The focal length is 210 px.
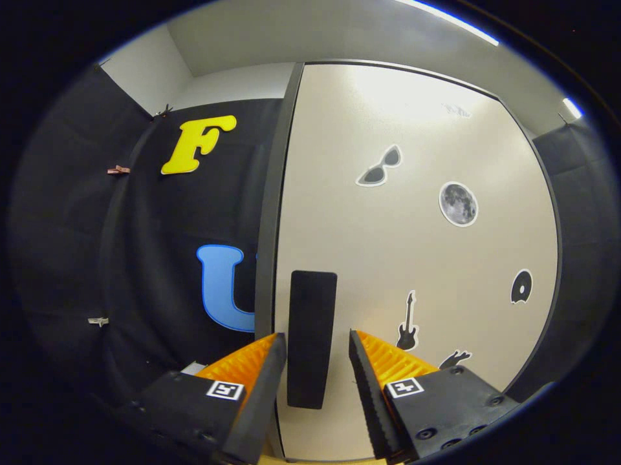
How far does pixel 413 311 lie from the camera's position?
146mm

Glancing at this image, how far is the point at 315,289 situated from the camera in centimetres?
13.3

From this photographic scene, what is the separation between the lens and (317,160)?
17.9cm

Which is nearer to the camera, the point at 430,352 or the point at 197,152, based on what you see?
the point at 430,352

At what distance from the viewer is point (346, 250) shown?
0.163 metres

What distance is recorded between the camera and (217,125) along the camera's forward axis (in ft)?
2.075

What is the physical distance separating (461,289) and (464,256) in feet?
0.113

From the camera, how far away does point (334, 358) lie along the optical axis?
14.6cm

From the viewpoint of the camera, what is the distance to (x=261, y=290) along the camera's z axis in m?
0.165

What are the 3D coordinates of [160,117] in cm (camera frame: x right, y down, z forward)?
(-70.6, -61.8, 63.2)

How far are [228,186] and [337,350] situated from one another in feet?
2.007

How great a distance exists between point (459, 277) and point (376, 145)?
158 millimetres

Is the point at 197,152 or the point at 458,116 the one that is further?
the point at 197,152

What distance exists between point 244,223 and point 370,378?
59.7cm

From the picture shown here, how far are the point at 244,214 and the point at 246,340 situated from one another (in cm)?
48.7

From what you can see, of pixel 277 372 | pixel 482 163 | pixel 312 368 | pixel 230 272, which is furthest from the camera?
pixel 230 272

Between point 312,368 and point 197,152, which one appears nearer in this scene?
point 312,368

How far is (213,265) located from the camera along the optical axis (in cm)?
60.0

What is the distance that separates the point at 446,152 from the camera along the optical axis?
0.544ft

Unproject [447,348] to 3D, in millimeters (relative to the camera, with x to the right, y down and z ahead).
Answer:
(129, 122, 133)

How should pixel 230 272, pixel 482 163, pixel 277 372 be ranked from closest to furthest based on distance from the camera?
pixel 277 372 < pixel 482 163 < pixel 230 272

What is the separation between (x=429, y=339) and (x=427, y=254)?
8.8cm

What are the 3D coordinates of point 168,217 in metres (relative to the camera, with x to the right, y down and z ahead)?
(-0.483, -0.059, 0.586)
